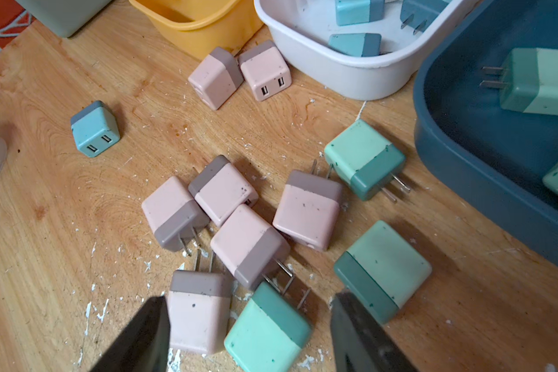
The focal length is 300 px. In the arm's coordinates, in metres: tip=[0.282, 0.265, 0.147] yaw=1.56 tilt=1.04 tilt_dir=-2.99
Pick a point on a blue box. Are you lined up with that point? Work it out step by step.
Blue box: pixel (431, 141)
Where the gripper would land if lowered straight down: (295, 324)
Error right in the image ≈ 0.094 m
Error up in the image ≈ 0.091 m
Image right, in the arm's axes = (cos(yaw), sin(yaw)) = (cos(1.56), sin(1.56)) = (0.011, 1.000)
Image up, in the arm's axes = (-sin(yaw), cos(yaw)) = (-1.000, 0.011)
Move = error right × image right + error up × image up = 0.094 × (0.011, 1.000) + 0.091 × (-1.000, 0.011) = (-0.090, 0.095) m
Goal = tip + move = (0.282, 0.265) + (-0.090, 0.095) = (0.192, 0.360) m
Distance to move = √((-0.090)² + 0.095²) = 0.131 m
Lined up (within 0.02 m)? 0.131 ≥ 0.02, so no
